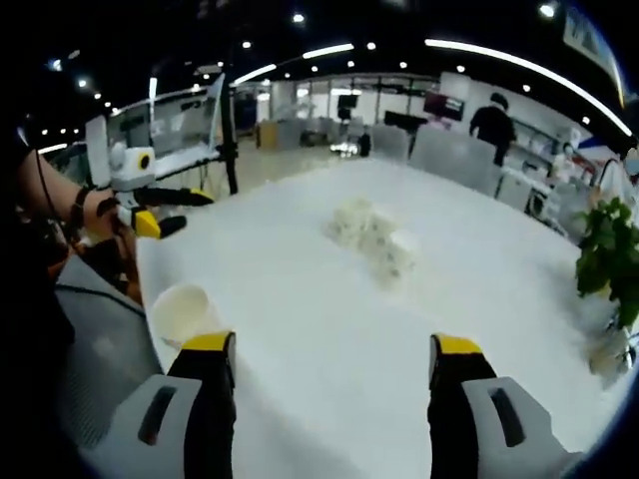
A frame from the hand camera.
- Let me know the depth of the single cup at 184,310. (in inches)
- It's roughly 6.9 inches from the lens.
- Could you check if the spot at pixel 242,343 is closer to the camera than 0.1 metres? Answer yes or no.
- No
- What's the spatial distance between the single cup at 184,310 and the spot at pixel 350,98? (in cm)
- My estimate is 492.5 centimetres.
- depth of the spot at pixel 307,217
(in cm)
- I'd say 52.3 centimetres.
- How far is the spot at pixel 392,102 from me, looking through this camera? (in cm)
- Roughly 425.9 centimetres.
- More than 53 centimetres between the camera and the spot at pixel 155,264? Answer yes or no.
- No
